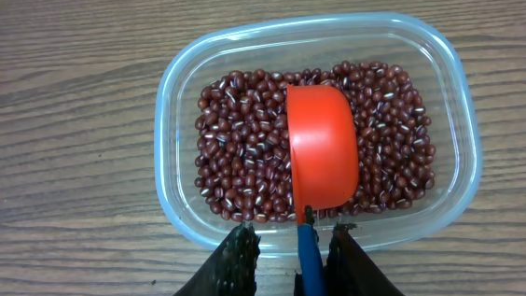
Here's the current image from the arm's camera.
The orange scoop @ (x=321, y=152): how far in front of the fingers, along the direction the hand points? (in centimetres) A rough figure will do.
4
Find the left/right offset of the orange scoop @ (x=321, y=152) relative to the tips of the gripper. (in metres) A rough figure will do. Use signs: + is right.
0.01
